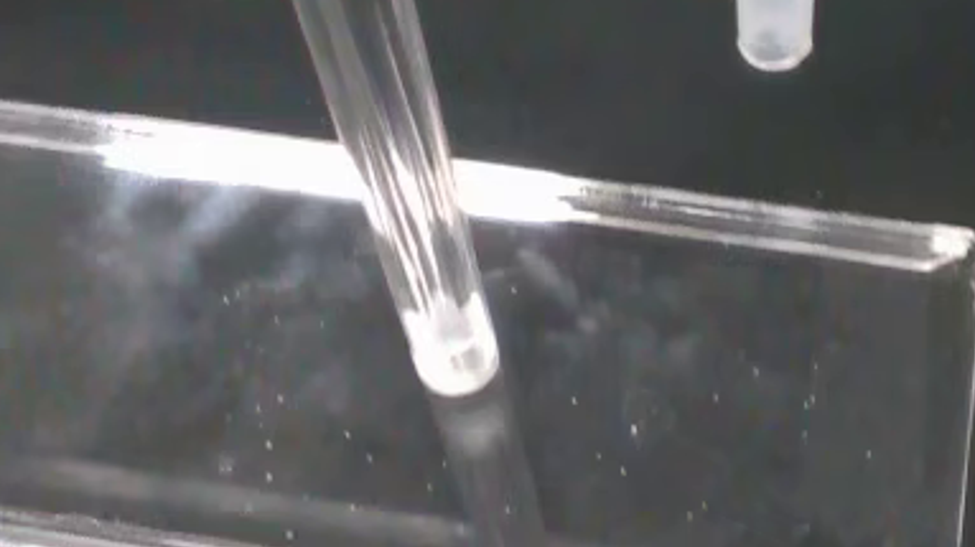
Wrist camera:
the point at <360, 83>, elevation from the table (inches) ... 3.8
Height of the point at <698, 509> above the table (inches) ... 0.0
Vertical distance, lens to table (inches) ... 10.5
